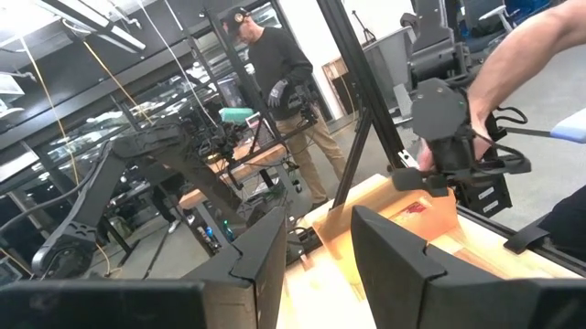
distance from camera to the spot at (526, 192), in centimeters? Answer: about 180.4cm
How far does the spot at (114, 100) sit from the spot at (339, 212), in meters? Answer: about 4.133m
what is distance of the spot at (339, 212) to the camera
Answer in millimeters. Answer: about 692mm
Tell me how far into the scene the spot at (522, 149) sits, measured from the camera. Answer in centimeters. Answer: about 221.5cm
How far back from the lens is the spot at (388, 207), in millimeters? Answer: about 689mm
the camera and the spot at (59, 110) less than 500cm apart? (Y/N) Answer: Y
